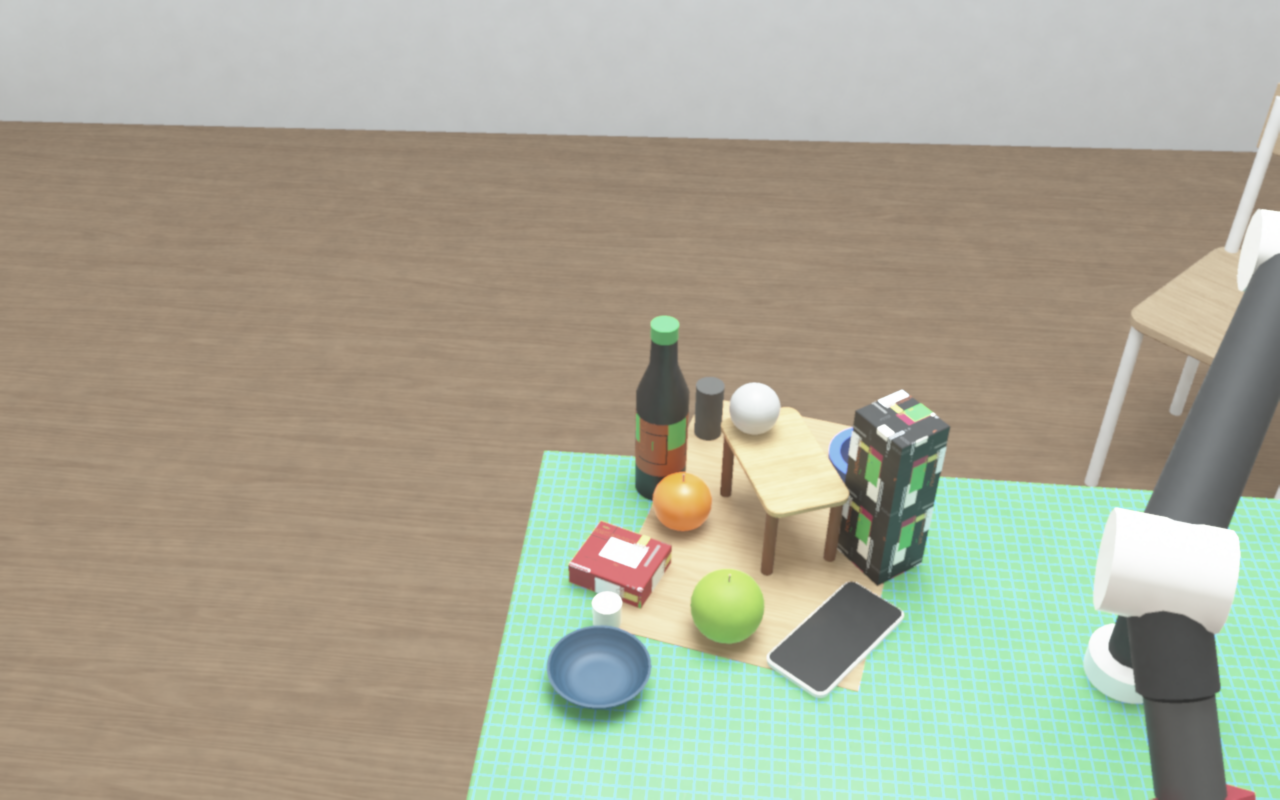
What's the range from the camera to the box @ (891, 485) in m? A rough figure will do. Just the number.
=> 1.3
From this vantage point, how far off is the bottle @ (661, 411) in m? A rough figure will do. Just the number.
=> 1.4
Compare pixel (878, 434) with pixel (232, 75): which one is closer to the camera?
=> pixel (878, 434)
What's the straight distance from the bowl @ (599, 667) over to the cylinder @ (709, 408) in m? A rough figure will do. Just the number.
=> 0.4
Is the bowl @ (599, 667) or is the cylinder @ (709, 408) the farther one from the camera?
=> cylinder
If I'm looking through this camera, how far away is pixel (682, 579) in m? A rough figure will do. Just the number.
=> 1.4
